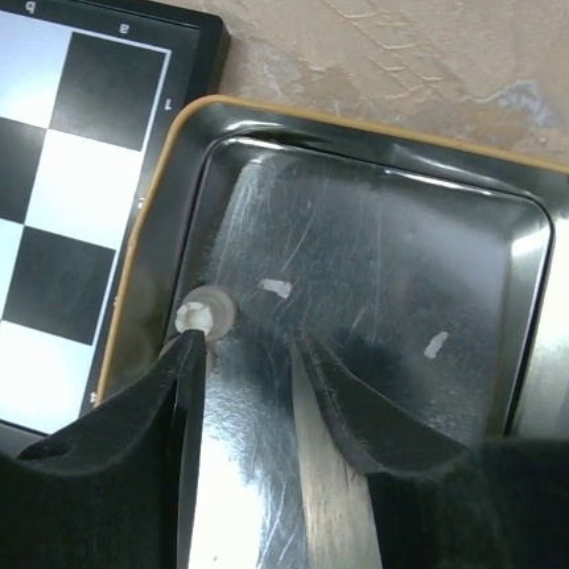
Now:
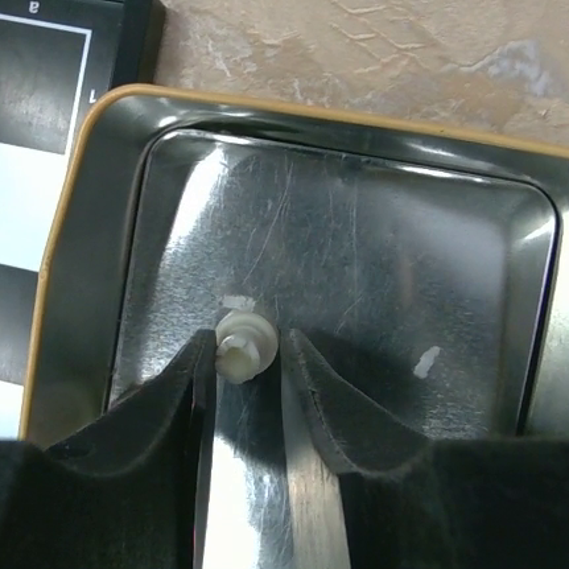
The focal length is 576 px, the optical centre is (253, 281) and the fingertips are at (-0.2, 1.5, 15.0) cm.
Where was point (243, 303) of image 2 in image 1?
[281, 287]
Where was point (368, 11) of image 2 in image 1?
[400, 48]
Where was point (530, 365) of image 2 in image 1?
[522, 354]
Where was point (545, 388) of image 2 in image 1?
[535, 374]
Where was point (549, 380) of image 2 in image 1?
[539, 367]
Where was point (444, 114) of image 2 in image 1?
[459, 136]
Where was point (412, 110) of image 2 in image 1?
[433, 132]
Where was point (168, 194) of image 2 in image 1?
[221, 191]
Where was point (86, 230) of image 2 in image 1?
[162, 216]
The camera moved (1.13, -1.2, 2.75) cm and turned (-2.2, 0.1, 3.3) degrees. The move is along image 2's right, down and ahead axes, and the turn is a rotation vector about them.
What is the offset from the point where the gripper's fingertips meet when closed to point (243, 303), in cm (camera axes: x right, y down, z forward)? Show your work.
Same point in image 1: (281, 287)
Lens distortion: small
Without the rotation = (281, 287) rotated by (2.2, -0.1, -3.3) degrees = (280, 263)
Disparity in y = 263 - 303 = -40 px
Pixels from centre = 263 - 281 = -18 px
Depth = (focal length * move down - pixels from centre * move ahead) / disparity = (576 * (-1.2) - (-18) * 2.75) / (-40) = (-691.2 - (-49.5)) / (-40) = -641.7 / (-40) = 16.0 cm
Right of the camera = (x - centre x) * depth / focal length = (243 - 253) * 16.0 / 576 = -0.3 cm
Down from the camera = (y - centre y) * depth / focal length = (303 - 281) * 16.0 / 576 = 0.6 cm
Offset = (right, down, depth) - fingertips = (-0.3, 0.6, 16.0) - (-0.2, 1.5, 15.0) = (-0.1, -0.9, 1.0) cm
Is that point where the fingertips would close? maybe
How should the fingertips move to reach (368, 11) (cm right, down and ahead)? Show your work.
Same point in image 1: (400, 48)
Lens distortion: small
Without the rotation = (400, 48) rotated by (2.2, -0.1, -3.3) degrees = (387, 14)
Disparity in x = 387 - 368 = 19 px
Pixels from centre = 387 - 253 = 134 px
Depth = (focal length * move right - pixels from centre * move ahead) / disparity = (576 * 1.13 - 134 * 2.75) / 19 = (650.88 - 368.5) / 19 = 282.38 / 19 = 14.9 cm
Right of the camera = (x - centre x) * depth / focal length = (368 - 253) * 14.9 / 576 = 3.0 cm
Down from the camera = (y - centre y) * depth / focal length = (11 - 281) * 14.9 / 576 = -7.0 cm
Offset = (right, down, depth) - fingertips = (3.0, -7.0, 14.9) - (-0.2, 1.5, 15.0) = (3.2, -8.5, -0.1) cm
Is that point where the fingertips would close? no
